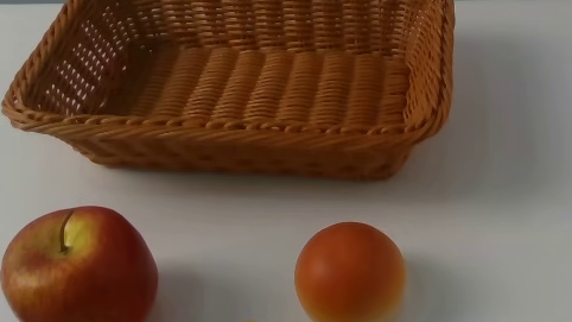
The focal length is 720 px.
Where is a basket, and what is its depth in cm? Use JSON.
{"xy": [164, 69], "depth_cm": 61.0}
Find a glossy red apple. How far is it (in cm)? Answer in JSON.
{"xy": [80, 272], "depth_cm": 38.2}
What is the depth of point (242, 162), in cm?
50.4
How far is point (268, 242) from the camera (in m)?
0.483
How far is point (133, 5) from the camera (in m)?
0.616
